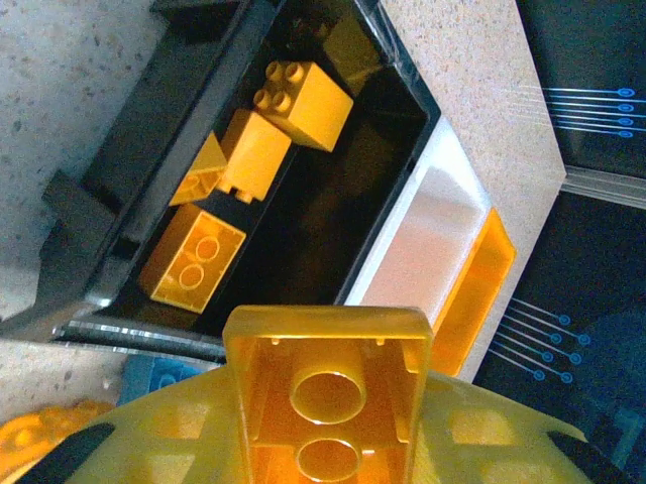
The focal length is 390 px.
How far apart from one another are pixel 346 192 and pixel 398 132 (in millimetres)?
42

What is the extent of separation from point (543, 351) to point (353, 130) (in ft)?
2.216

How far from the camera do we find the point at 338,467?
0.084m

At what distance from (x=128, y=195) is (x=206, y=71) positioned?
0.046 metres

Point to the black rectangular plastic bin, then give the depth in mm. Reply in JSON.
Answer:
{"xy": [172, 131], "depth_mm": 114}

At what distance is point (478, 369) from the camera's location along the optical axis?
770mm

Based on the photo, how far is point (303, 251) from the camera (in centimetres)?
22.1

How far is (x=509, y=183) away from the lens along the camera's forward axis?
534mm

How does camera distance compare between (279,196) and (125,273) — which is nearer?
(125,273)

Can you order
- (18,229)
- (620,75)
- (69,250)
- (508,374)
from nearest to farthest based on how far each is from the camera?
(69,250)
(18,229)
(620,75)
(508,374)

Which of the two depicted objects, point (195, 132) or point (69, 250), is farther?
point (69, 250)

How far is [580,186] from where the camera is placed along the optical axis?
730mm

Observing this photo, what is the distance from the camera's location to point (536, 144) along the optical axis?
56.1 cm

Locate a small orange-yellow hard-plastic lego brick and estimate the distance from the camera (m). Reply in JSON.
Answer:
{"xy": [329, 392], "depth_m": 0.081}

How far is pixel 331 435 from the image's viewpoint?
0.266 feet

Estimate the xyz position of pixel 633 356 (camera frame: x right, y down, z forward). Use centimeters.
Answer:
(51.0, 18.9, 63.9)

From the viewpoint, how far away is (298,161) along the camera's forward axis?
9.64 inches

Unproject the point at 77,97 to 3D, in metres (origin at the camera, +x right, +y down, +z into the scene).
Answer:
(-0.100, -0.059, 0.159)

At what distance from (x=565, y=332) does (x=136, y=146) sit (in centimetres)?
78.1
